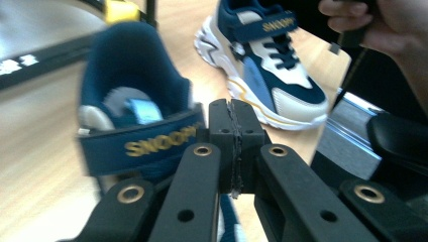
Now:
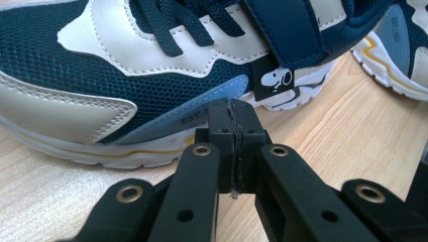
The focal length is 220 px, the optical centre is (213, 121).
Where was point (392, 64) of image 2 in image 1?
[262, 105]
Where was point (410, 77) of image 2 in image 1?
[278, 113]
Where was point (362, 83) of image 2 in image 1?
hidden
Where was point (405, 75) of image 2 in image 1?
[274, 112]
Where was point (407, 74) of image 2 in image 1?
[274, 111]
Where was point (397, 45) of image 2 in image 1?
[260, 89]
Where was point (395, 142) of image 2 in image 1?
hidden
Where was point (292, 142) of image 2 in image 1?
hidden
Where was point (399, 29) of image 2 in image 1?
[256, 76]
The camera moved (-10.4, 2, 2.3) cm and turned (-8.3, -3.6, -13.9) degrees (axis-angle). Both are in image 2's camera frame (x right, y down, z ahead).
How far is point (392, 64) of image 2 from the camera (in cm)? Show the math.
Same point in image 1: (262, 105)
Lens distortion: small
Without the rotation = (262, 105) rotated by (8.3, 3.6, 13.9) degrees = (284, 87)
Shift in x = 284 - 392 = -108 px
Pixels from centre = 284 - 213 = 71 px
Depth = (focal length * move right - pixels from centre * move ahead) / shift = (220 * (-10.4) - 71 * 2.3) / (-108) = (-2288 - 163.3) / (-108) = -2451.3 / (-108) = 22.7 cm
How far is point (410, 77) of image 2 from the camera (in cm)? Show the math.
Same point in image 1: (278, 113)
Lens distortion: small
Without the rotation = (278, 113) rotated by (8.3, 3.6, 13.9) degrees = (298, 99)
Shift in x = 298 - 410 = -112 px
Pixels from centre = 298 - 213 = 85 px
Depth = (focal length * move right - pixels from centre * move ahead) / shift = (220 * (-10.4) - 85 * 2.3) / (-112) = (-2288 - 195.5) / (-112) = -2483.5 / (-112) = 22.2 cm
